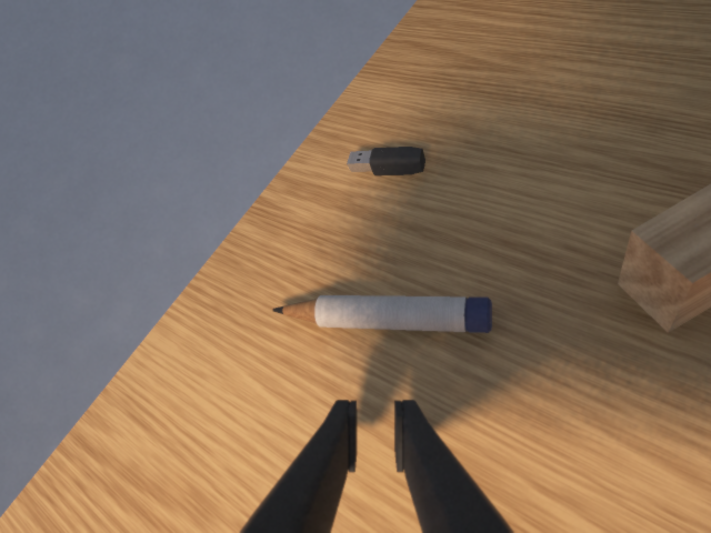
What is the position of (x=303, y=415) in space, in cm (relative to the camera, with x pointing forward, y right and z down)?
(18.9, -1.9, 5.6)

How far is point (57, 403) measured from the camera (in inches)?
49.09

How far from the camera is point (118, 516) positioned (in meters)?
0.189

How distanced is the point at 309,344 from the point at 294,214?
7.2cm

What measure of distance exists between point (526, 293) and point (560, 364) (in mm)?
30

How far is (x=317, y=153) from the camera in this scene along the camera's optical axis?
266mm

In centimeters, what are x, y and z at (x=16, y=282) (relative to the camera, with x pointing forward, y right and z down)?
(154.9, -103.9, 5.0)

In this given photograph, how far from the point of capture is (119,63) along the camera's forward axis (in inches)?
84.19

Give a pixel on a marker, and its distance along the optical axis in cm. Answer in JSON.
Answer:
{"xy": [396, 312], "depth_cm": 18.7}

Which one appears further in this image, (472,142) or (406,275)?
(472,142)

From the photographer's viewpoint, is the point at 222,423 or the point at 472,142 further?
the point at 472,142

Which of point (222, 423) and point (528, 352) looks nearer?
point (528, 352)

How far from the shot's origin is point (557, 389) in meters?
0.167

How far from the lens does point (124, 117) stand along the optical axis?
6.201ft

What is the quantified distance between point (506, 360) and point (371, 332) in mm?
52

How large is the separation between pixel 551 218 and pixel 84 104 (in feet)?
7.412

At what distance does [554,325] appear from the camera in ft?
0.588

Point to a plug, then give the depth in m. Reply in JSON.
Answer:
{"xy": [388, 161], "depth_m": 0.232}

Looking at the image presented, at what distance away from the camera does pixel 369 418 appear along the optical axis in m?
0.181
